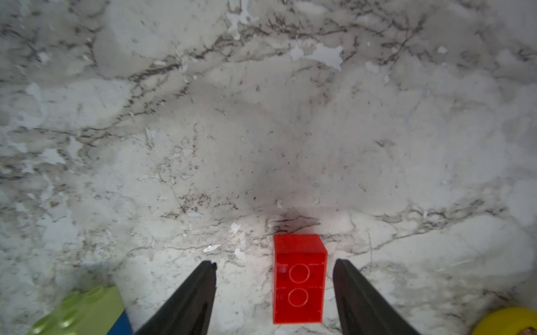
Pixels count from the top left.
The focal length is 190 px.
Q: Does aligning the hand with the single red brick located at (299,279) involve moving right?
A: Yes
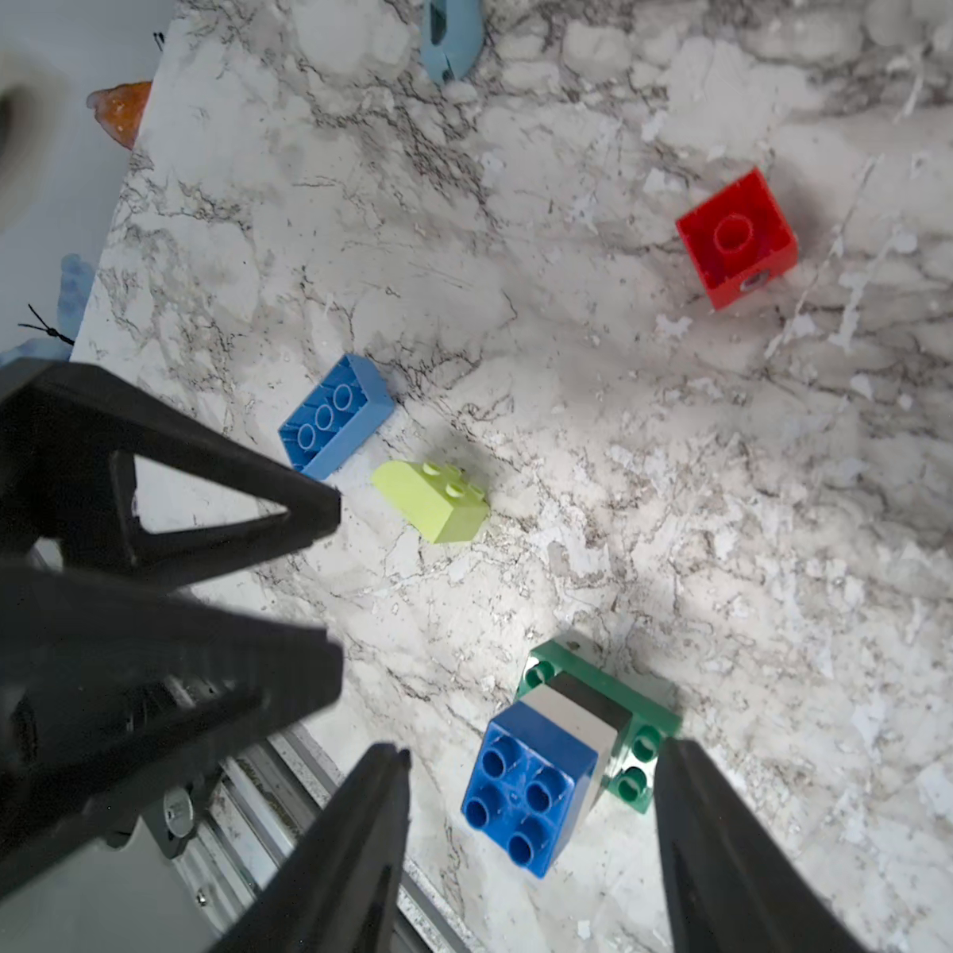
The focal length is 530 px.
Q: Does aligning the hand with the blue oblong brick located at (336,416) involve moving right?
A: No
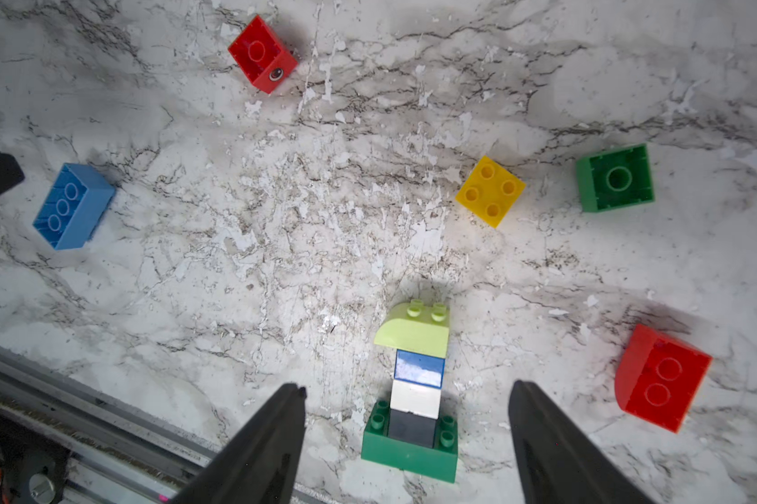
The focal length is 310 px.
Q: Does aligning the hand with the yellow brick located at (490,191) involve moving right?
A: Yes
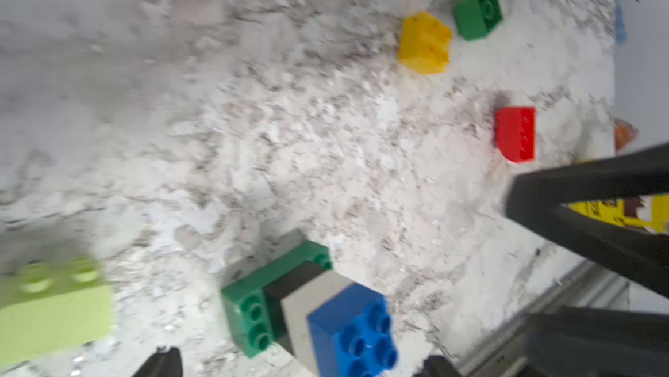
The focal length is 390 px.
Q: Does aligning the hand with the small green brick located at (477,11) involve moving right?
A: Yes
